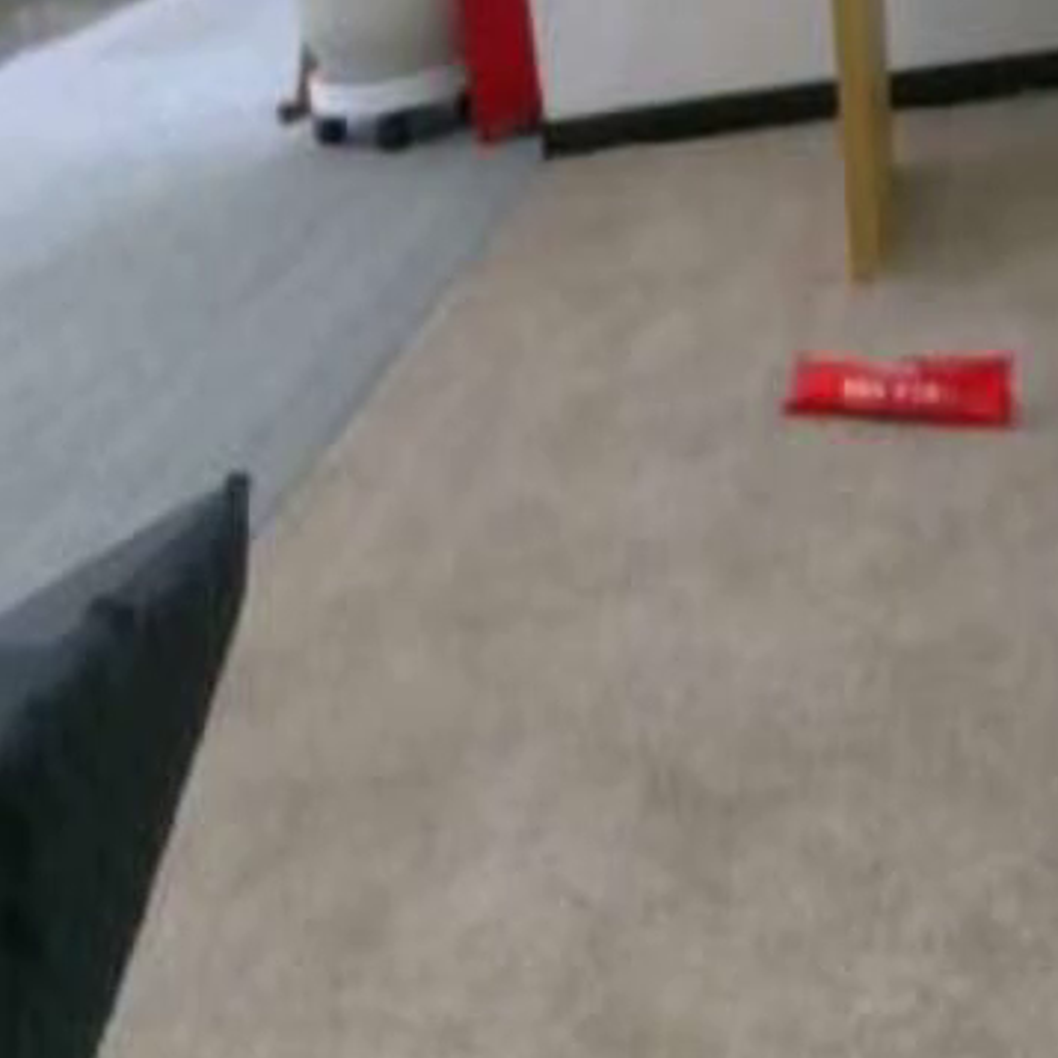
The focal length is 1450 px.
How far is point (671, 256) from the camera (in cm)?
183.0
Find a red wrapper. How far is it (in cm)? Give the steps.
Position in the image: (935, 389)
Edges: (792, 389), (1015, 389)
Size in the image = 1015 - 792 = 223 px
Real size: about 20.9 cm
Depth = focal length * real size / size in the image = 1450 * 20.9 / 223 = 135.9 cm
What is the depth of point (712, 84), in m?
2.233
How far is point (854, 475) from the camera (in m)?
1.285
